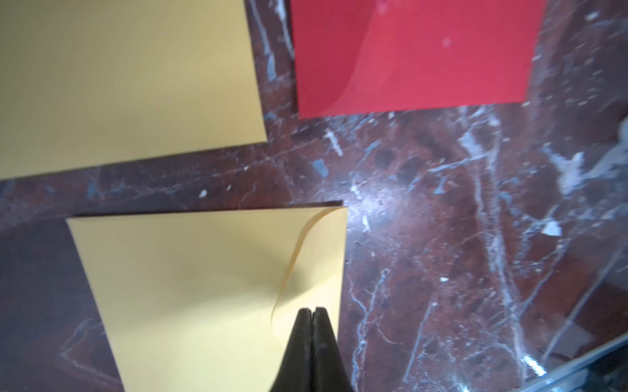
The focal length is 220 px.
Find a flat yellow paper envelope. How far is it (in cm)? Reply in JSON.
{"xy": [190, 288], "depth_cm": 10.1}
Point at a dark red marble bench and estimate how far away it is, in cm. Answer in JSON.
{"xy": [442, 237], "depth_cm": 12.3}
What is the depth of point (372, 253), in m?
0.117
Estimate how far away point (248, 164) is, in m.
0.090
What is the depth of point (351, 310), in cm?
12.6
